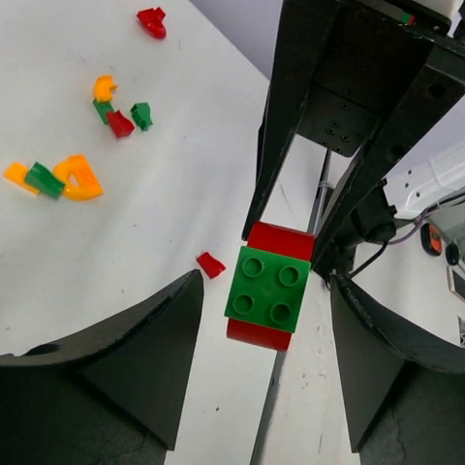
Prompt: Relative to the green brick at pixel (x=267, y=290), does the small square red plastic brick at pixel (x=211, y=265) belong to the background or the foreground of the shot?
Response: the background

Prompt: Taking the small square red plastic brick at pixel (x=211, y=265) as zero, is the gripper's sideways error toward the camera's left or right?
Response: right

